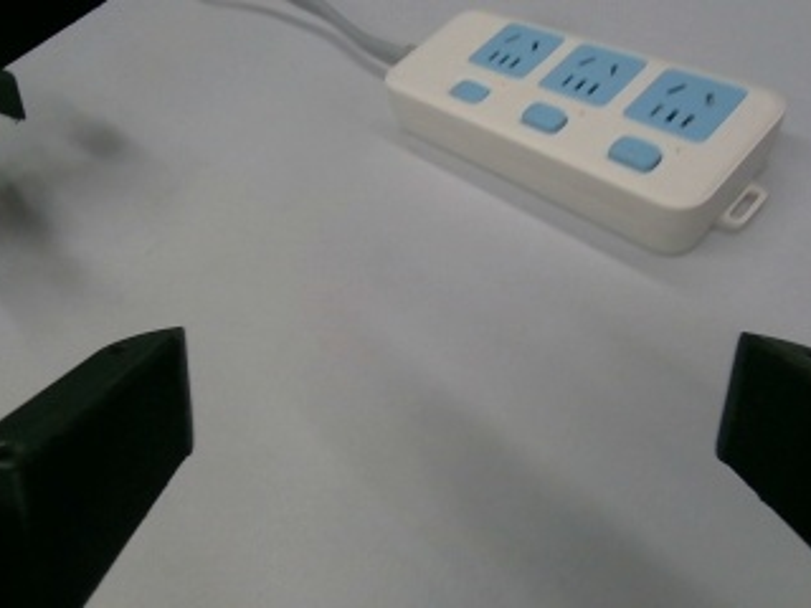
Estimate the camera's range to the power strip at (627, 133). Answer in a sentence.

Measured from the camera, the power strip at (627, 133) is 214 millimeters away.

